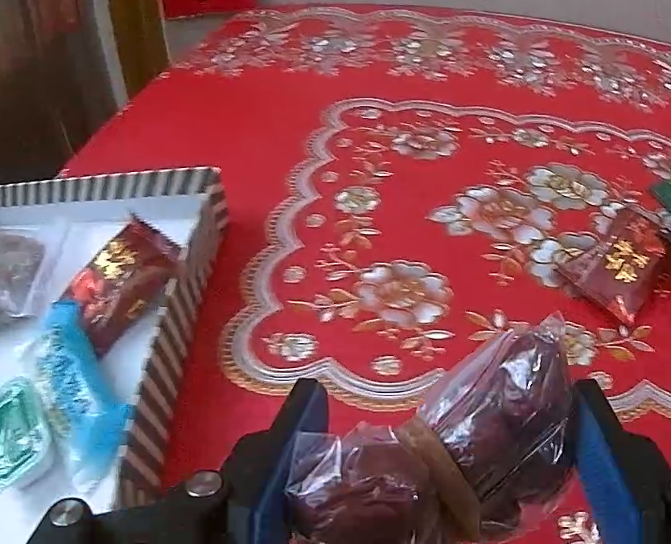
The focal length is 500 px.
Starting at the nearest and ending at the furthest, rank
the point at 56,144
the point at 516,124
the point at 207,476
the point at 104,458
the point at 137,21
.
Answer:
the point at 207,476, the point at 104,458, the point at 516,124, the point at 56,144, the point at 137,21

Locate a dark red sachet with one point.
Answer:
(623, 258)

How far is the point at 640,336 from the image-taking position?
21.9 cm

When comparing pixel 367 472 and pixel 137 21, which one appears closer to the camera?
pixel 367 472

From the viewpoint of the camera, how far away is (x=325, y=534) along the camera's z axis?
80 mm

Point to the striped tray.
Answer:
(173, 330)

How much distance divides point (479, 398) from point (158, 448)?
0.152 meters

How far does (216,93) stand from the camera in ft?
1.439

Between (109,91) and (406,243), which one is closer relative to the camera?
(406,243)

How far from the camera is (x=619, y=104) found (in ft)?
1.297

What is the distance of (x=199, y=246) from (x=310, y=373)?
8.7 centimetres

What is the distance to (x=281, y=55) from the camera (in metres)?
0.491

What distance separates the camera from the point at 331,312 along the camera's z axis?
0.249 meters

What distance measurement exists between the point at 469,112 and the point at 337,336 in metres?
0.243

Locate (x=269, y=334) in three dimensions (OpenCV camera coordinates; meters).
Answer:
(-0.033, 0.031, 0.243)

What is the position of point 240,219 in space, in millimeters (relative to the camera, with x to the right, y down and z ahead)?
(-60, -32, 306)

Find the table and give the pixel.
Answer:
[370,73]

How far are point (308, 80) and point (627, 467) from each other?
43.3 cm

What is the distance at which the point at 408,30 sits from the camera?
20.91 inches

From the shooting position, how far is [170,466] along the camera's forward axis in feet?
0.646
